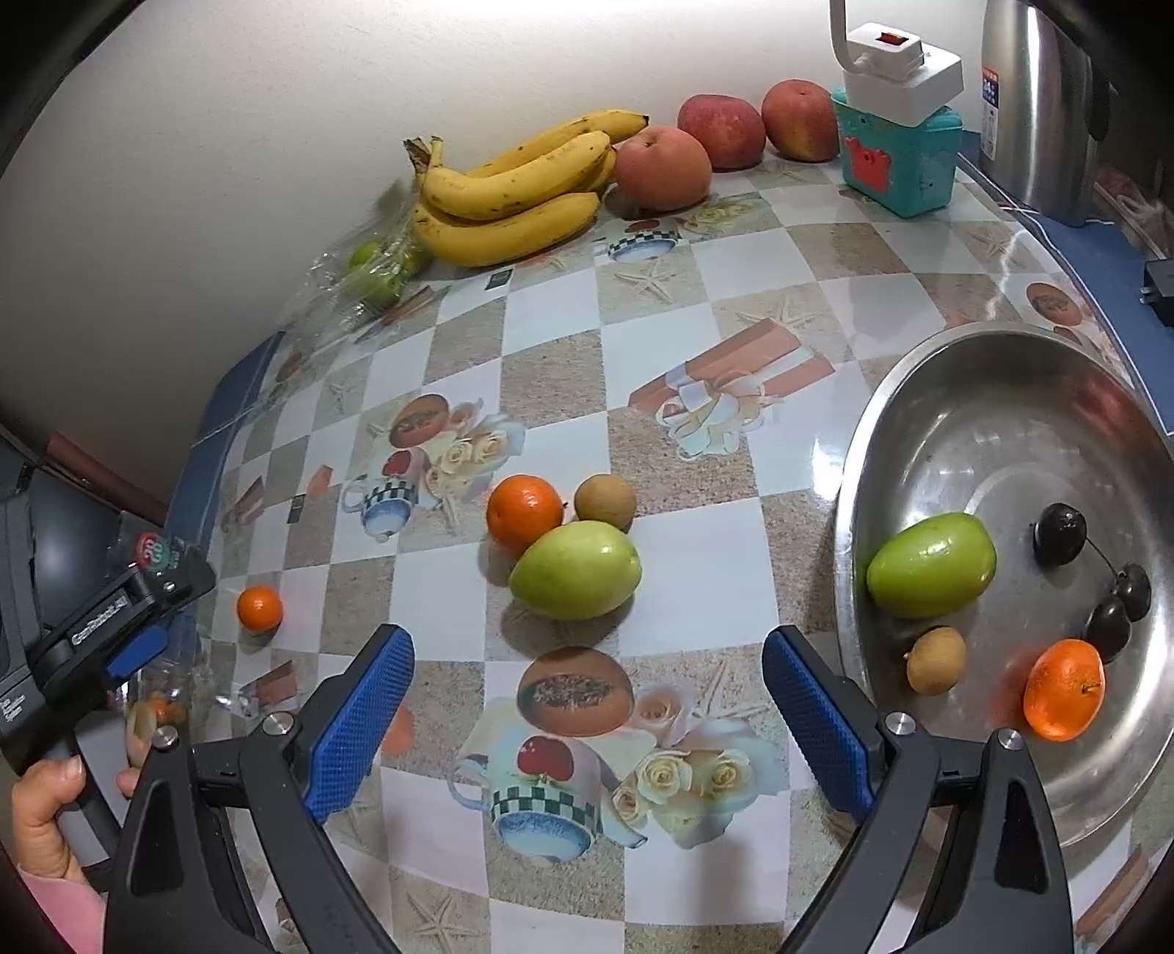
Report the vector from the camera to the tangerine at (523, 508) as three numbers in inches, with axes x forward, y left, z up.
(7.6, 1.0, -0.1)
